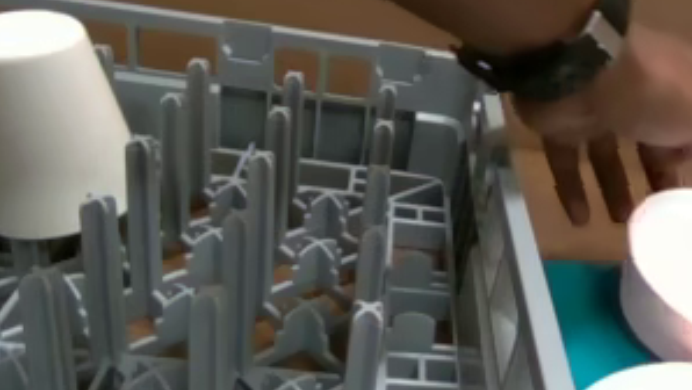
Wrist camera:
The spot at pixel (x=493, y=56) and the spot at pixel (x=261, y=31): which one is nearer to the camera?
the spot at pixel (x=493, y=56)
I'd like to know which is nearer the camera: the spot at pixel (x=449, y=163) or the spot at pixel (x=672, y=133).
the spot at pixel (x=672, y=133)
Let me know the depth of the spot at pixel (x=349, y=80). No need to be exact.
0.50 meters
